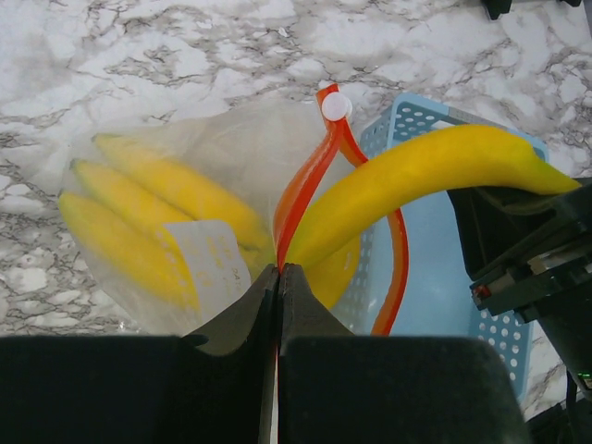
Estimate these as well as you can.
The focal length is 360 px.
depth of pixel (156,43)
It's roughly 36.4 cm from the lens.

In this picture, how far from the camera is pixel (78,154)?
About 33.4 cm.

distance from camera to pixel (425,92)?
I'd say 46.3 cm.

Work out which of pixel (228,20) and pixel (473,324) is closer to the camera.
The closer one is pixel (228,20).

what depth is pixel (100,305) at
Maybe 33.7 cm.

